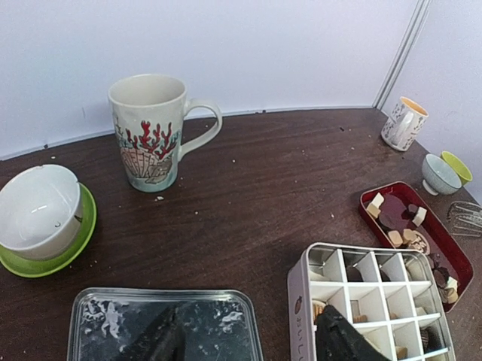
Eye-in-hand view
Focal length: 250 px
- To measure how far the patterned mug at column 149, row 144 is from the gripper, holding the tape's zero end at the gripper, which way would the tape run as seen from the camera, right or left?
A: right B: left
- B
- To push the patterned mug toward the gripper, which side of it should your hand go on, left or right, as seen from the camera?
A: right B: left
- B
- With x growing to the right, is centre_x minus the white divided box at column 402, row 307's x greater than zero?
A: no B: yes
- A
